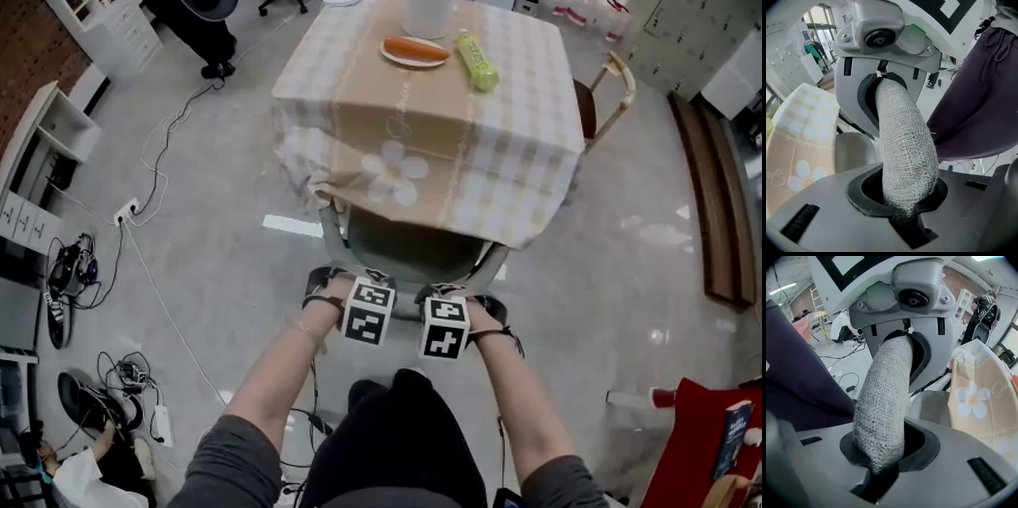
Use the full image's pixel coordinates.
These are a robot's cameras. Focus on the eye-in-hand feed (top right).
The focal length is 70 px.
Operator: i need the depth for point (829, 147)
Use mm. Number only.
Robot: 276
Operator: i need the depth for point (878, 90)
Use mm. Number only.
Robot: 76
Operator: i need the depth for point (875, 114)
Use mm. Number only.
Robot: 108
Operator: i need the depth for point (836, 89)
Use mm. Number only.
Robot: 73
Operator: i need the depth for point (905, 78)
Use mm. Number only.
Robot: 94
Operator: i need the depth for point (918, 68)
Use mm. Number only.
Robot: 88
